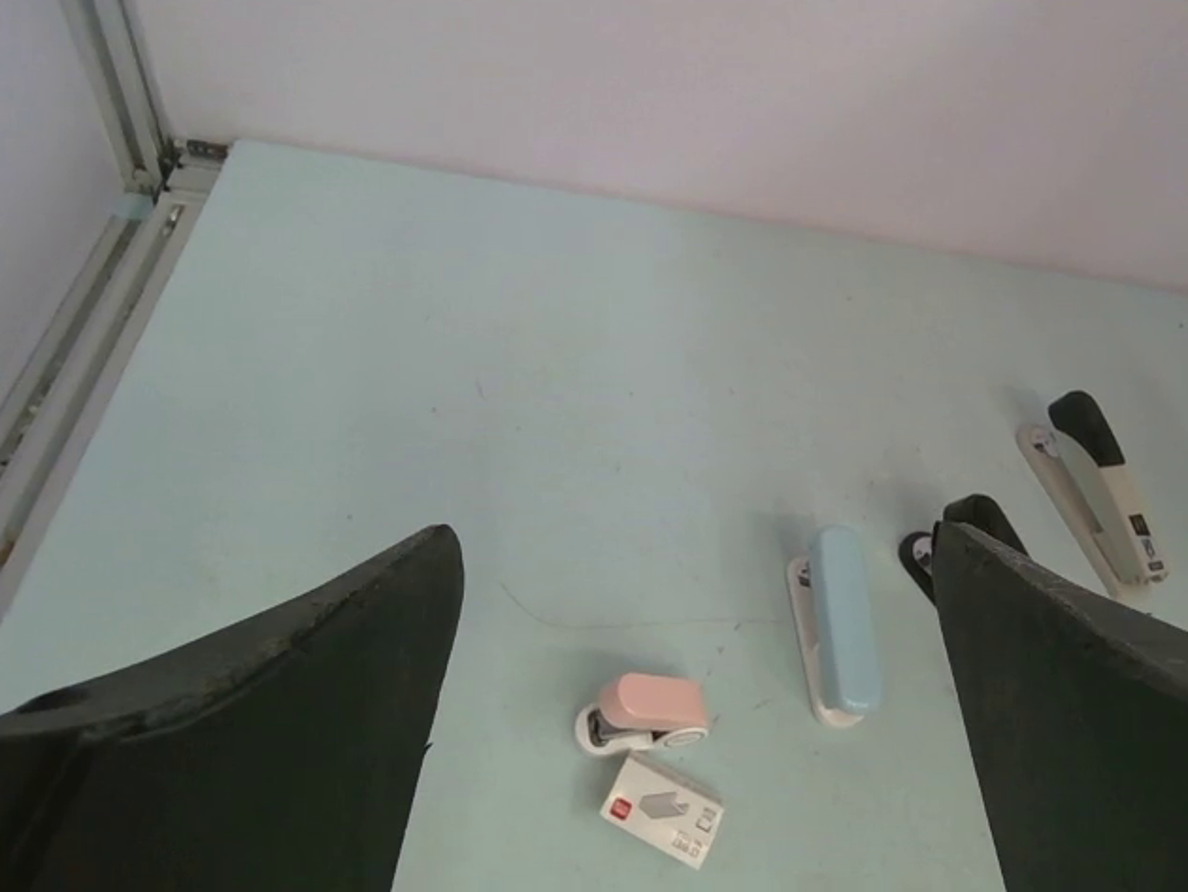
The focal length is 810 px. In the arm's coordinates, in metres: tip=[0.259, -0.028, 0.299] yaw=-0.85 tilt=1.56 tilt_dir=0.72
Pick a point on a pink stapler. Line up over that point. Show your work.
Pink stapler: pixel (647, 713)
Spot straight below the gripper: (549, 870)
Error right in the image ≈ 0.035 m
Error up in the image ≈ 0.060 m
Image right, in the arm's axes = (cos(yaw), sin(yaw)) = (cos(-0.85), sin(-0.85)) = (0.660, -0.751)
Image up, in the arm's axes = (-sin(yaw), cos(yaw)) = (0.751, 0.660)
Move = error right × image right + error up × image up = 0.035 × (0.660, -0.751) + 0.060 × (0.751, 0.660) = (0.068, 0.013) m
New position = tip + move = (0.259, -0.028) + (0.068, 0.013) = (0.327, -0.015) m
Length of the move = √(0.068² + 0.013²) = 0.069 m
Lined up already (within 0.02 m)? 0.069 ≥ 0.02, so no
